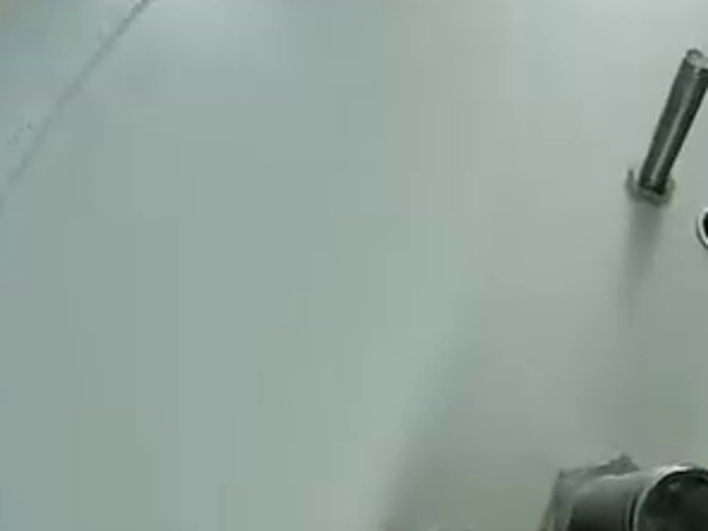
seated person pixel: no seated person in this image
the surface at (351, 229) depth (from camera): 17 cm
pixel of the thin bolt: (671, 125)
lens-to-white table @ (253, 275) distance: 18 cm
